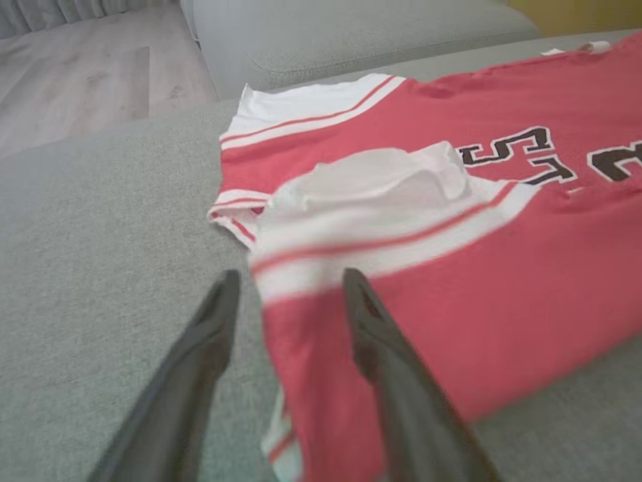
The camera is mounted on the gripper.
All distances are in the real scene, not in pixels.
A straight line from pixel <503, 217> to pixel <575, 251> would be three centimetres long.
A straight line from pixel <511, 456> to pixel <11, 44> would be three hundred fifty-five centimetres long.
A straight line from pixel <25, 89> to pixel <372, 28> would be one hundred eighty-five centimetres long.
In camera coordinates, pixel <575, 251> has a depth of fifteen centimetres.
